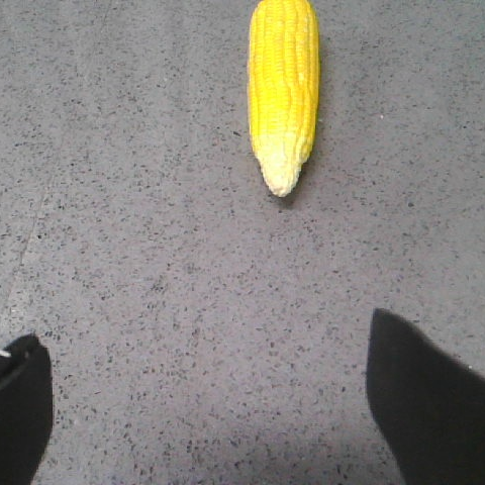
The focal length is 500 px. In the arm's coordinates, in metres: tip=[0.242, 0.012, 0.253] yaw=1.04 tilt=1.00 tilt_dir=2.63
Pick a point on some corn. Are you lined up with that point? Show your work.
Corn: at (283, 35)
Going straight down, the gripper lands: below the image
Error right in the image ≈ 0.050 m
Error up in the image ≈ 0.275 m
Image right, in the arm's axes = (cos(yaw), sin(yaw)) = (cos(1.04), sin(1.04)) = (0.506, 0.862)
Image up, in the arm's axes = (-sin(yaw), cos(yaw)) = (-0.862, 0.506)
Move = error right × image right + error up × image up = 0.050 × (0.506, 0.862) + 0.275 × (-0.862, 0.506) = (-0.212, 0.182) m
Target = tip + move = (0.242, 0.012) + (-0.212, 0.182) = (0.030, 0.194) m
Length of the move = √((-0.212)² + 0.182²) = 0.279 m
Lined up (within 0.02 m)? 0.279 ≥ 0.02, so no
